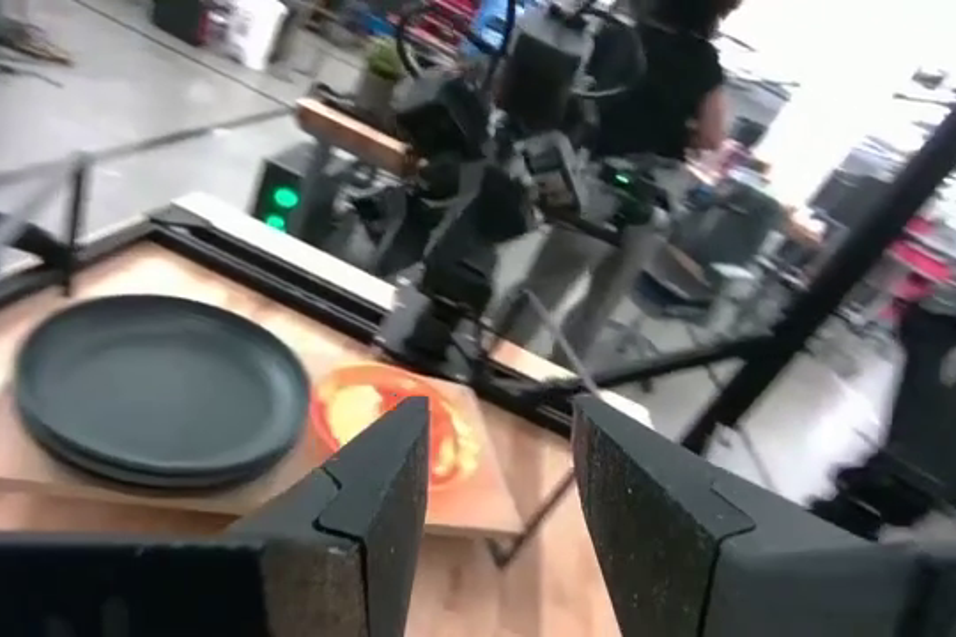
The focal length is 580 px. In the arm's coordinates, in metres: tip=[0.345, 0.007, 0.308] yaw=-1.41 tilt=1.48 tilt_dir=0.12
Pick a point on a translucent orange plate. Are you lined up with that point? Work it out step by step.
Translucent orange plate: pixel (365, 388)
Going straight down, the gripper lands: below the image
Offset right in the image ≈ 0.001 m
Offset up in the image ≈ 0.368 m
Image right, in the arm's axes = (cos(yaw), sin(yaw)) = (cos(-1.41), sin(-1.41)) = (0.160, -0.987)
Image up, in the arm's axes = (-sin(yaw), cos(yaw)) = (0.987, 0.160)
Move = offset right * image right + offset up * image up = 0.001 * (0.160, -0.987) + 0.368 * (0.987, 0.160) = (0.363, 0.058) m
Goal = tip + move = (0.345, 0.007) + (0.363, 0.058) = (0.708, 0.065) m
Length of the move = sqrt(0.363^2 + 0.058^2) = 0.368 m
Lined up (within 0.02 m)? 0.368 >= 0.02, so no
